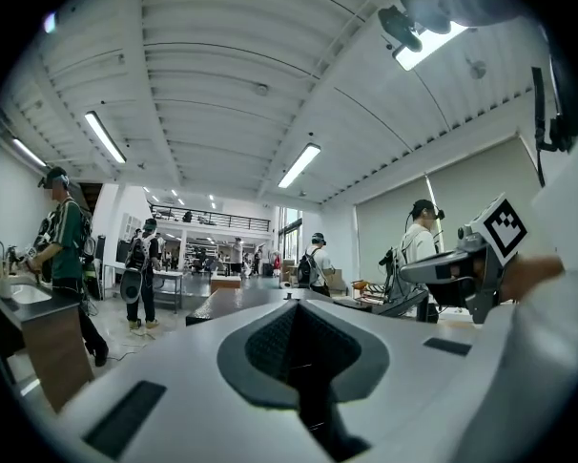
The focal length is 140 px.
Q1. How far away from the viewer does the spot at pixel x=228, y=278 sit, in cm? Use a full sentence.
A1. The spot at pixel x=228, y=278 sits 259.1 cm from the camera.

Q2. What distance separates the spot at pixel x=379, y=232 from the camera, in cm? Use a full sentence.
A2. Looking through the camera, the spot at pixel x=379, y=232 is about 253.8 cm away.

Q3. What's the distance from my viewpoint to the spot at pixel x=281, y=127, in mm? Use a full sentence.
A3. Along the camera's viewing axis, the spot at pixel x=281, y=127 is 1621 mm out.

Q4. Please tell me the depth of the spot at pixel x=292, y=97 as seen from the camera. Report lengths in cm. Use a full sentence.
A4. The depth of the spot at pixel x=292, y=97 is 121.1 cm.

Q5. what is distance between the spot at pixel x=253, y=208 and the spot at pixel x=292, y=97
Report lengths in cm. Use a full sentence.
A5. Measured point to point, the spot at pixel x=253, y=208 and the spot at pixel x=292, y=97 are 332.1 cm apart.

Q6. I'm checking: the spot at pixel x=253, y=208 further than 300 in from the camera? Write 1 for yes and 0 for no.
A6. 0

